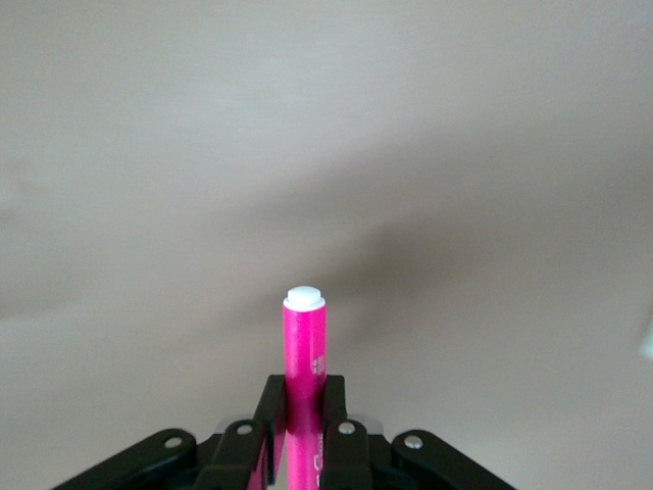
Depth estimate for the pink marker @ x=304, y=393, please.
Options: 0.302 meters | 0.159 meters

0.159 meters

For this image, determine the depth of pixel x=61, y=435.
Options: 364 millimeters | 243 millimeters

364 millimeters

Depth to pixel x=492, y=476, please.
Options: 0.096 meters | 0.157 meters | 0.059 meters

0.096 meters

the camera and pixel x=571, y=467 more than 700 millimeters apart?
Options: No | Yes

No

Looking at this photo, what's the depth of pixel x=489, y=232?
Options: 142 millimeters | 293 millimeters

293 millimeters

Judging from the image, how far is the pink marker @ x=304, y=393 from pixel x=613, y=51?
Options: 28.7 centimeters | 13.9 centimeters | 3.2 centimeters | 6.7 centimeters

28.7 centimeters

